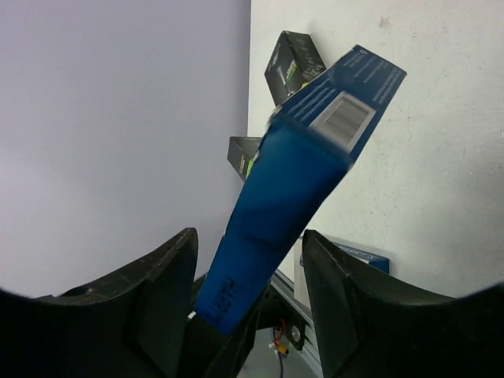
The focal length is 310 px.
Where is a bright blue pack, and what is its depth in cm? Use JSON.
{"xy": [317, 135], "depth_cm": 11.5}
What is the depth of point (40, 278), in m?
0.768
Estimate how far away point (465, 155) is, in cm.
30.2
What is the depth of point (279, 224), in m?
0.143
